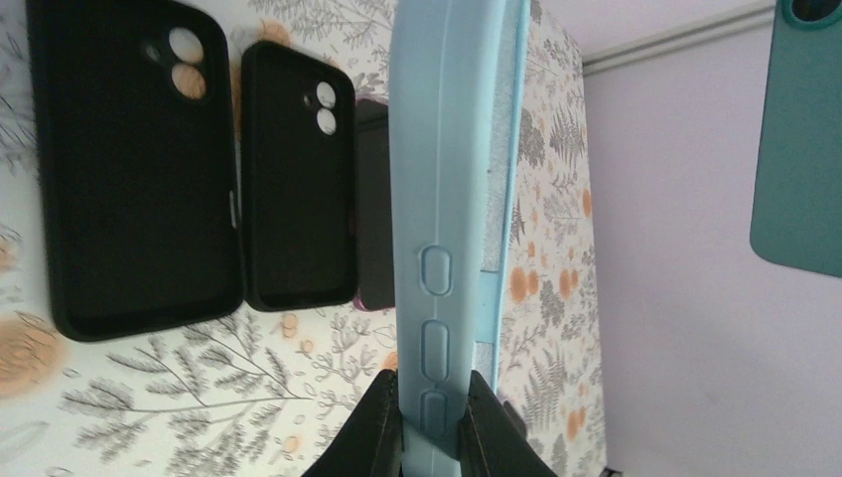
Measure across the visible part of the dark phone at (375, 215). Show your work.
Real span ≈ 14.5 cm
Edges: (375, 101), (375, 309)
Span in the image = 309 − 101 = 208 px
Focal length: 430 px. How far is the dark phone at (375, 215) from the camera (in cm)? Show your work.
Distance = focal length × real span / span in the image = 430 × 14.5 / 208 = 30.0 cm
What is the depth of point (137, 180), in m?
0.187
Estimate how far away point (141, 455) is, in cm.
18.6
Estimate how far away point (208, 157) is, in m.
0.213
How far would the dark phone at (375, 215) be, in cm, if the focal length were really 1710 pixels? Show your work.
Distance = focal length × real span / span in the image = 1710 × 14.5 / 208 = 119.2 cm
